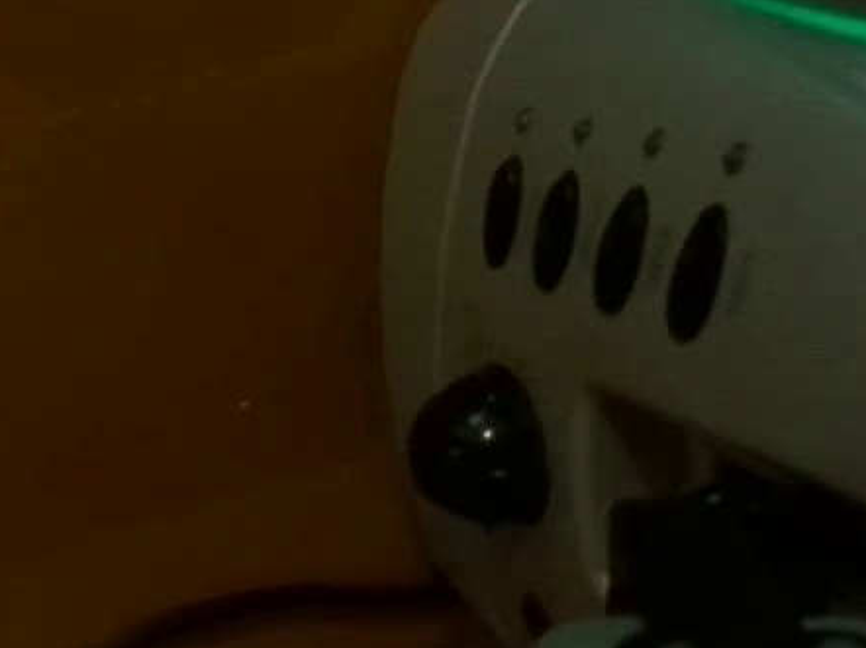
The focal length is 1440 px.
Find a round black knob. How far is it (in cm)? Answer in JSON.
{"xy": [473, 431], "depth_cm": 21.7}
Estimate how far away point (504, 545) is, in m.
0.234
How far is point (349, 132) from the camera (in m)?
0.270
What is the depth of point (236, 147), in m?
0.262
